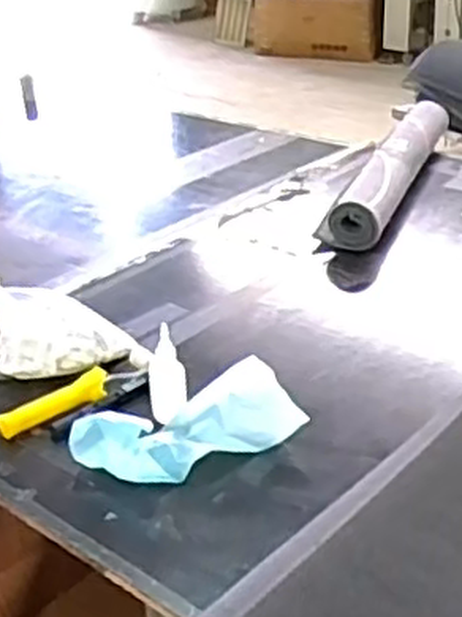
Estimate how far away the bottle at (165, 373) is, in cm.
99.4
